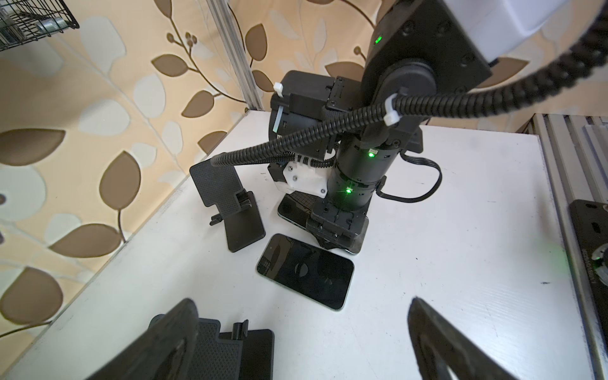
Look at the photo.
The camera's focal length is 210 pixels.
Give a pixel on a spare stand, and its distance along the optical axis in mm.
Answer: <226, 348>, 228 millimeters
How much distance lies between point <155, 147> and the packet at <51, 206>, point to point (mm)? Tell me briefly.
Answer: I can't spot any packet.
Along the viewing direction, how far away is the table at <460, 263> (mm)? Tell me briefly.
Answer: It's about 297 millimeters away.
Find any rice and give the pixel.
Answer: I don't see any rice in this image.
